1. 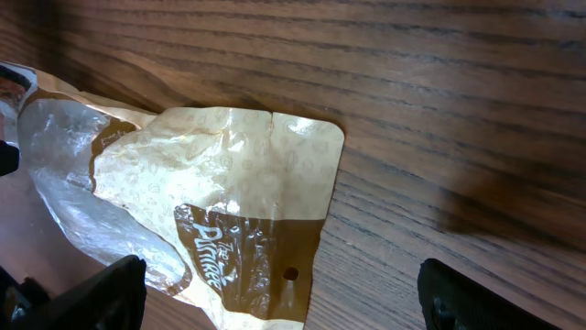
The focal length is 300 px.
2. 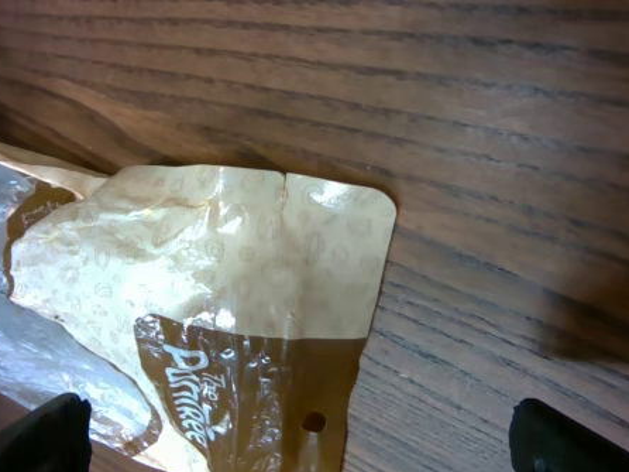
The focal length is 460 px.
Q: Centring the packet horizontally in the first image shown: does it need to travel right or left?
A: right
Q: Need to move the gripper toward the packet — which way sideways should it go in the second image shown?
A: left
